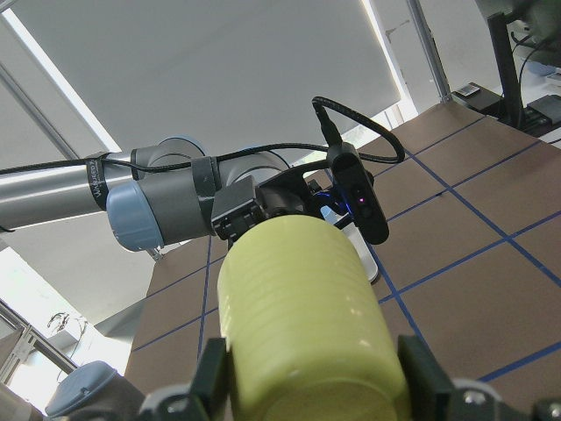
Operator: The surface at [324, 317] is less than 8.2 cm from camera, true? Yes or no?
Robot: no
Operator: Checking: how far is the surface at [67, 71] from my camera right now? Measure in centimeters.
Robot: Roughly 211.0 cm from the viewpoint.
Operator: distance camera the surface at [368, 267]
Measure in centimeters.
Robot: 91.2 cm.
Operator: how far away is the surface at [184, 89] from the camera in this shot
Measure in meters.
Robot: The surface at [184, 89] sits about 2.222 m away.
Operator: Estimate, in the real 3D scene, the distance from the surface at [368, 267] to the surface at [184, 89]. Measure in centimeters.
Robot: It comes to 168.9 cm.
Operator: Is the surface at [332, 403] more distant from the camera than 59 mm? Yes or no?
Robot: yes
